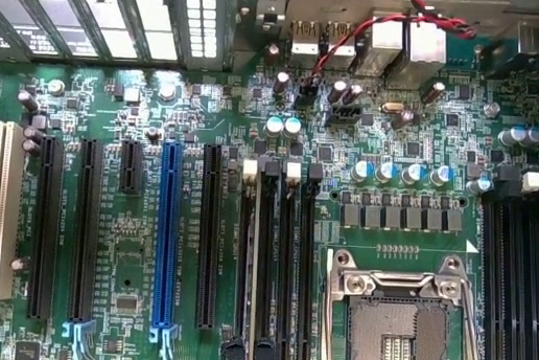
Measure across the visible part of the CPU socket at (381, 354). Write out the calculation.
True size ≈ 4.8 cm
Opposite edges: (347, 353), (445, 356)
Size in the image = sqrt((445 - 347)^2 + (356 - 353)^2) = 98 px
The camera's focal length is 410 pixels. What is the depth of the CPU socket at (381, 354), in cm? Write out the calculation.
Distance = focal length * true size / size in the image = 410 * 4.8 / 98 = 20.1 cm
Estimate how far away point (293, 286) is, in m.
0.203
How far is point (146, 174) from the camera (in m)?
0.210
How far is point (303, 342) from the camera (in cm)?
19.9
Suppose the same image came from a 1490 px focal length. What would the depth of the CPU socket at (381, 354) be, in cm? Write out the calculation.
Distance = focal length * true size / size in the image = 1490 * 4.8 / 98 = 73.0 cm
